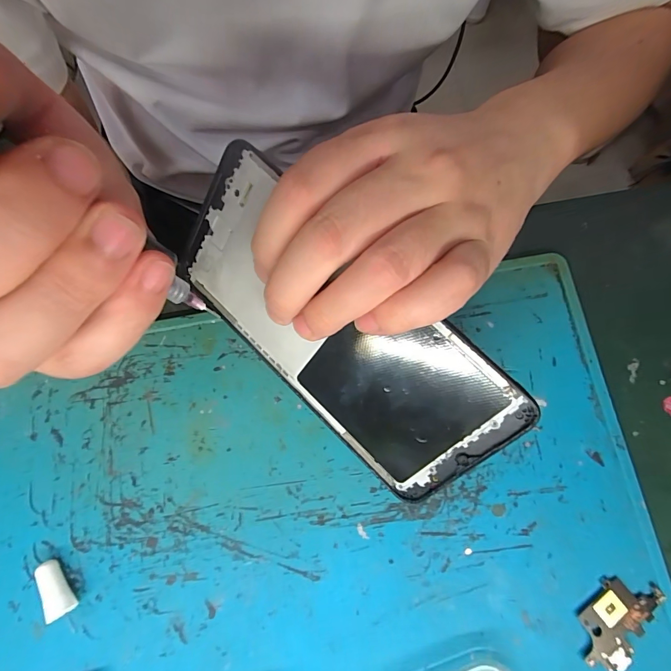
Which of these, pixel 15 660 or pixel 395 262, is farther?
pixel 15 660

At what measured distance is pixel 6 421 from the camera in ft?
0.576

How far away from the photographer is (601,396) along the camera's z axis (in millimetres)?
173

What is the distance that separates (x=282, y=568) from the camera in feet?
0.531

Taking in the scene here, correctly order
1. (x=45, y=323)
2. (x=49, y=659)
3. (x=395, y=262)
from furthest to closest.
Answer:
(x=49, y=659) → (x=395, y=262) → (x=45, y=323)

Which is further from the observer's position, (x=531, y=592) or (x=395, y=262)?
(x=531, y=592)

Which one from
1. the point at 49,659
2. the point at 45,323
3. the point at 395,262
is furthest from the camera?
the point at 49,659

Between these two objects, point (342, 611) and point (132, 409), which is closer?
point (342, 611)

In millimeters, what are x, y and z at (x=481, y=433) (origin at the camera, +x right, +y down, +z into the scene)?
(55, 37, 139)

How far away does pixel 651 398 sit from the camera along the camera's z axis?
176 mm

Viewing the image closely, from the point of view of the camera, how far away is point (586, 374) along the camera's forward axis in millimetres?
177

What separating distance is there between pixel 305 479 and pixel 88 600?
107mm

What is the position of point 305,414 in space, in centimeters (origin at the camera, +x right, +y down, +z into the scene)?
(-1.4, 3.8, 17.5)

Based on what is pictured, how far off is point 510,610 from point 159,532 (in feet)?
0.513

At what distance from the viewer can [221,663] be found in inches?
6.08

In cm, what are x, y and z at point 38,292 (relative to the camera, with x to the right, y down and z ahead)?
(-7.3, -1.1, 9.0)

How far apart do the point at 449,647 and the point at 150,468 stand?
0.498 ft

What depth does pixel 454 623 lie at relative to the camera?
15.6cm

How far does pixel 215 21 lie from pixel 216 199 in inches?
6.87

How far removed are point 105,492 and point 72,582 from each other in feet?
0.125

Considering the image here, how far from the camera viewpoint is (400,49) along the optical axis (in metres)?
0.252

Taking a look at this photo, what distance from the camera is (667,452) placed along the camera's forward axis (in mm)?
171

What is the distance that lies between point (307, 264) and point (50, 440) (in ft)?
0.506
